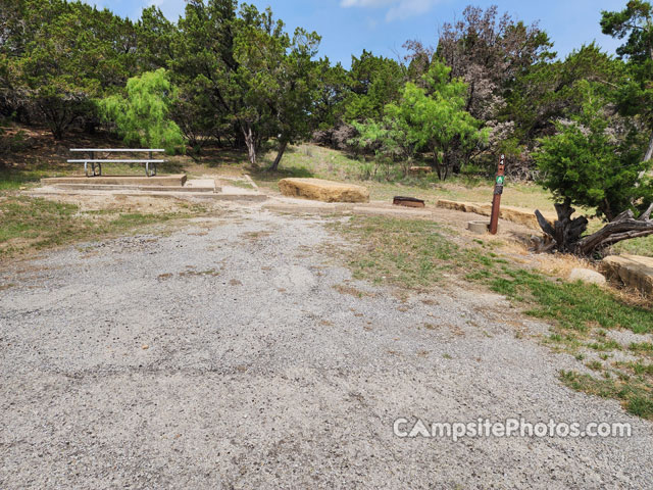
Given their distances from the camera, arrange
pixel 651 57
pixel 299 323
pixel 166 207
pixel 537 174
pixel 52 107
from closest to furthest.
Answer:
pixel 299 323 → pixel 166 207 → pixel 651 57 → pixel 52 107 → pixel 537 174

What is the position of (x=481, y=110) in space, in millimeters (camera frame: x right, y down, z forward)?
(10167, -8825, 21141)

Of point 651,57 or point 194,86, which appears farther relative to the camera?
point 194,86

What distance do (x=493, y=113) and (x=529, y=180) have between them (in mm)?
4958

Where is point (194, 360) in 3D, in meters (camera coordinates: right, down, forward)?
(-1.12, 0.98, 2.72)

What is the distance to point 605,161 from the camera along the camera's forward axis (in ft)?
21.4

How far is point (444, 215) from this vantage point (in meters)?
10.3

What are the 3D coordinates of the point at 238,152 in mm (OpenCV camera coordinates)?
(-6976, -7299, 25406)

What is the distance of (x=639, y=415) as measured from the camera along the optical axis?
7.43 ft

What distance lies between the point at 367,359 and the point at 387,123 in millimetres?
21403

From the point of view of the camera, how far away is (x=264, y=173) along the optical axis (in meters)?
19.6

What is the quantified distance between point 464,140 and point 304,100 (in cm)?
999

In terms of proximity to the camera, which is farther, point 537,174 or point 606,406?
point 537,174

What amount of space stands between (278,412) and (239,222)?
6402mm

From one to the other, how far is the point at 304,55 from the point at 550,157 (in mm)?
14864

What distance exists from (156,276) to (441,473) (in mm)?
4204

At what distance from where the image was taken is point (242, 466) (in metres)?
1.81

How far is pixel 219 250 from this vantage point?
5.81 metres

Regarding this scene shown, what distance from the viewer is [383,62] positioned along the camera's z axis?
108ft

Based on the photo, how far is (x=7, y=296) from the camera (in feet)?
12.4

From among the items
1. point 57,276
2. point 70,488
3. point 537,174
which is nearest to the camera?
point 70,488

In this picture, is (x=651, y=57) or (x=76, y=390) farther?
(x=651, y=57)

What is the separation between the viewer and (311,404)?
230 centimetres
